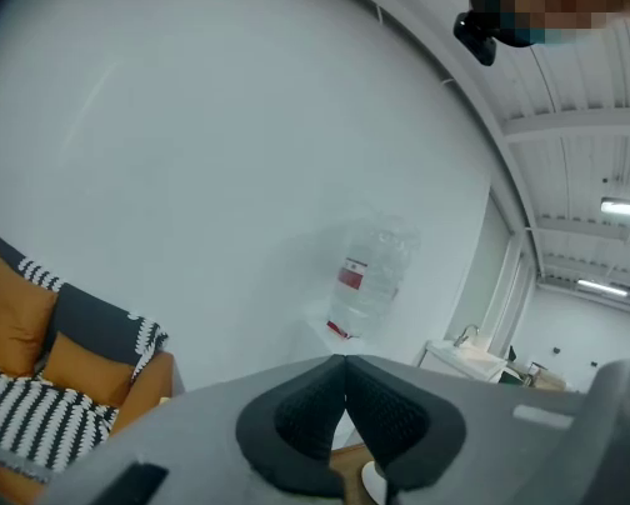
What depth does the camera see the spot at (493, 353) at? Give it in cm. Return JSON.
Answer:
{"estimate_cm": 232.9}
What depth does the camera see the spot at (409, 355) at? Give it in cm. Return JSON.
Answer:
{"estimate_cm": 115.7}
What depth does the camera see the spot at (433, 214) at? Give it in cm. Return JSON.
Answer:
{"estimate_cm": 106.0}
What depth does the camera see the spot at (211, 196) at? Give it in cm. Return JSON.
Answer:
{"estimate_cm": 67.1}
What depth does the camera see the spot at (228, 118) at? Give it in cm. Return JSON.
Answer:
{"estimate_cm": 64.2}
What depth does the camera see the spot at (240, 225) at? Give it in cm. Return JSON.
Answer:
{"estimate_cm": 71.8}
